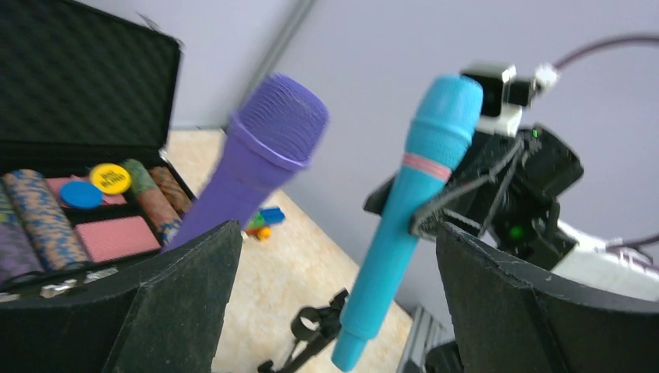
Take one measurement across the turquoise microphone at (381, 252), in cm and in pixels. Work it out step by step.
Real size ≈ 22.4 cm
Opposite edges: (334, 348), (468, 77)
Apparent size = √((468 − 334)² + (348 − 77)²) = 302 px
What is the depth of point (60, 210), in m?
0.411
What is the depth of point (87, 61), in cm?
48.1
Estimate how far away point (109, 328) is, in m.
0.064
